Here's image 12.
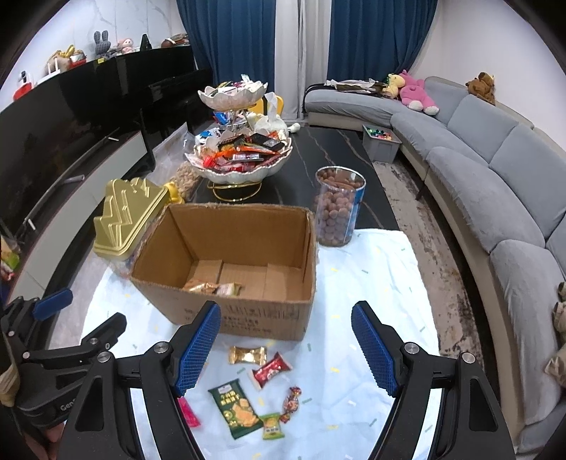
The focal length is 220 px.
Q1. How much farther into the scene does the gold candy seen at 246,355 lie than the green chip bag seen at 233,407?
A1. Around 2.4 in

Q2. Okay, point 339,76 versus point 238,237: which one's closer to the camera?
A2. Point 238,237

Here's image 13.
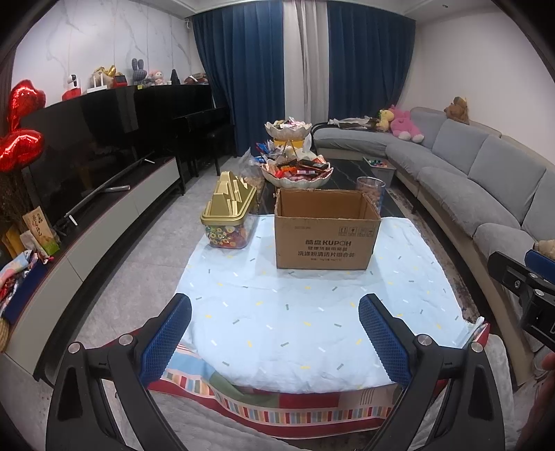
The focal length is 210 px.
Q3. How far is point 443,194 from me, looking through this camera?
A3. Around 38.1 in

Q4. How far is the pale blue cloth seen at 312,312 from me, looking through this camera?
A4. Around 16.8 in

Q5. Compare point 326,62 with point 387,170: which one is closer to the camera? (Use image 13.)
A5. Point 387,170

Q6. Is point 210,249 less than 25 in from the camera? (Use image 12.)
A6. Yes

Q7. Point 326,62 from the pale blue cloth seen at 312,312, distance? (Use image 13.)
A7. Around 117.0 in

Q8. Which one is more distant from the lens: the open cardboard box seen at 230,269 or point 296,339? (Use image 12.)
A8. The open cardboard box seen at 230,269

